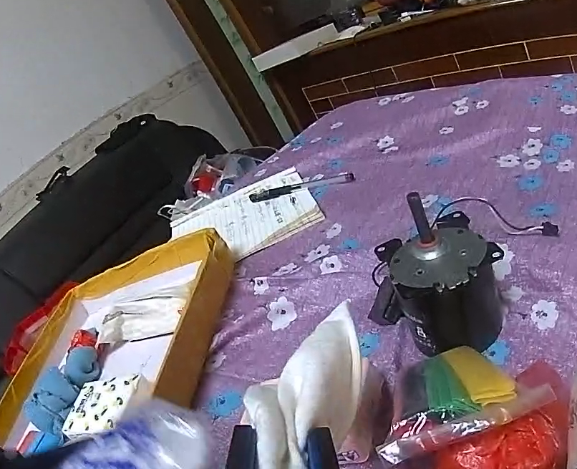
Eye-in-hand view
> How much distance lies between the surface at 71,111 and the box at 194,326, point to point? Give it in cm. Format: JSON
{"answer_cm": 150.8}
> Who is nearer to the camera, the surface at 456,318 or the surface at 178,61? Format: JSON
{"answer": "surface at 456,318"}
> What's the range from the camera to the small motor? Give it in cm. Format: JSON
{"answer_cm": 21.1}
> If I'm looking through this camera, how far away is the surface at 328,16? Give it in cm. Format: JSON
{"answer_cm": 143.7}
